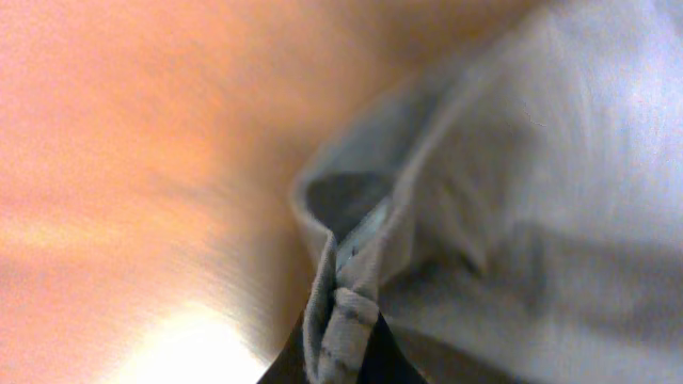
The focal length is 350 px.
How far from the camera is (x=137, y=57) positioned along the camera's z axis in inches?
5.34

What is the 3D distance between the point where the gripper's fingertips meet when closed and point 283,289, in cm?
3.5

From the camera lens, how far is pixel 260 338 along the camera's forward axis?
0.399 feet

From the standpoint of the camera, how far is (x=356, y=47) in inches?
5.41

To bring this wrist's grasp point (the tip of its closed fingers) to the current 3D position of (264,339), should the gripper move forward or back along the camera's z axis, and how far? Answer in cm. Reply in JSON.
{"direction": "forward", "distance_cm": 2.7}

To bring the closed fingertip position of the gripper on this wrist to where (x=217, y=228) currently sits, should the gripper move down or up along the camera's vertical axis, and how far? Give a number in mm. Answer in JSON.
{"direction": "up", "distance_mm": 21}

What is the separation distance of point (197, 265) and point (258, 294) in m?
0.025

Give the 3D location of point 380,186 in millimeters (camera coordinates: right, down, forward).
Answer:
(16, -2, 132)

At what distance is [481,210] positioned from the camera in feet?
0.438

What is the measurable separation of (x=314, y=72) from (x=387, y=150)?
1.67 inches

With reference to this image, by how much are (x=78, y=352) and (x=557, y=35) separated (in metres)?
0.214

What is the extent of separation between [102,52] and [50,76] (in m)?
0.022

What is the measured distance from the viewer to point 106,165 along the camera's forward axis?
0.129 metres

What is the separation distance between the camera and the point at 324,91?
0.135 metres

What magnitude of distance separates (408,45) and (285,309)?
0.112m

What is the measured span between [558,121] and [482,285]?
2.79 inches

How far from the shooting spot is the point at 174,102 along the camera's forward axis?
13.3 cm

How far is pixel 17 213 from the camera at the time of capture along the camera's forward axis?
12.6cm

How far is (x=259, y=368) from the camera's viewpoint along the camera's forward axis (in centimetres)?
12.0

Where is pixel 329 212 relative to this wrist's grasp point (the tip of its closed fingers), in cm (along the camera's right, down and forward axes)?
(-0.3, -2.7, 3.5)

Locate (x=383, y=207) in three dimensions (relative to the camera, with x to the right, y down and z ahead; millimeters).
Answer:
(17, 6, 131)

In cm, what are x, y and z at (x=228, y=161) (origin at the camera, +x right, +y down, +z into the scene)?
(-4.1, -1.1, 13.0)
